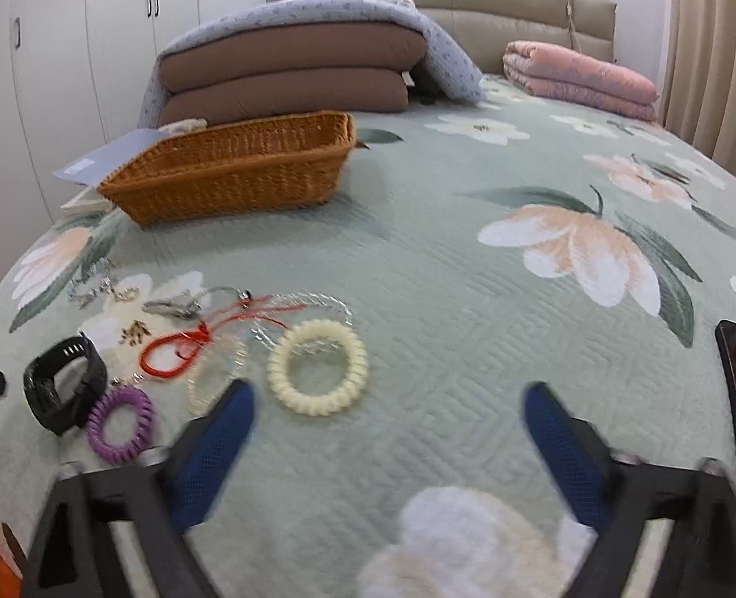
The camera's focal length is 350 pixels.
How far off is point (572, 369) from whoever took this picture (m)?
0.179 m
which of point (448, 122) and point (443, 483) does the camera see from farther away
point (448, 122)
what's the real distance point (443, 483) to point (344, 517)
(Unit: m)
0.047 m
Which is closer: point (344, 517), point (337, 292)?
point (344, 517)
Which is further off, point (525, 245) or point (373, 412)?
point (525, 245)
